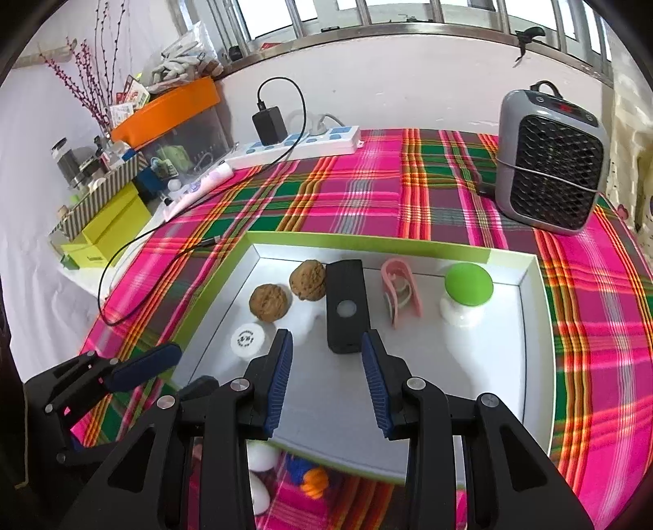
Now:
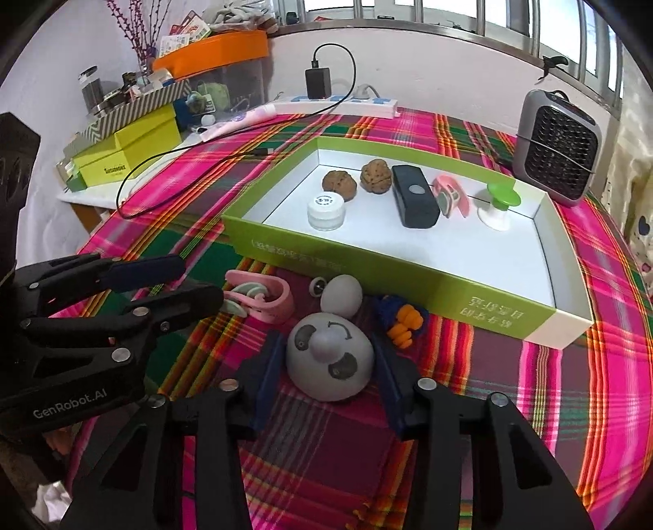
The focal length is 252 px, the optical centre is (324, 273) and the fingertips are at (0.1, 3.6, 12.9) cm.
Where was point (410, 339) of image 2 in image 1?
[319, 493]
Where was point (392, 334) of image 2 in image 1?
[303, 489]
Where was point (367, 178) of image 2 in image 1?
[295, 291]
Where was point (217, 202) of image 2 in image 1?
[171, 318]
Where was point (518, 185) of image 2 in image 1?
[493, 254]
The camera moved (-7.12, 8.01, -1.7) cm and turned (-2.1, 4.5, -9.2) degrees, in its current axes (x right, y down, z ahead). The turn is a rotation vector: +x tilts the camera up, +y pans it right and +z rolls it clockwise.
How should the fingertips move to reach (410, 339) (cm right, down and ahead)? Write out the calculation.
Match in image 1: (319, 493)
Lens distortion: too large to triangulate
Depth ≈ 11.7 cm
Right of the camera ≈ 4.3 cm
Down from the camera ≈ 3.3 cm
Offset = (right, down, depth) − fingertips = (4.3, 3.3, 11.7) − (0.1, 3.6, 12.9) = (4.2, -0.3, -1.2) cm
Between the fingers? maybe
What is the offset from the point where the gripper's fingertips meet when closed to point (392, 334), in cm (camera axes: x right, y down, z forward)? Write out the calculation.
Match in image 1: (303, 489)
Lens distortion: too large to triangulate
Depth ≈ 11.8 cm
Right of the camera ≈ 3.3 cm
Down from the camera ≈ 3.0 cm
Offset = (right, down, depth) − fingertips = (3.3, 3.0, 11.8) − (0.1, 3.6, 12.9) = (3.2, -0.6, -1.1) cm
Between the fingers? maybe
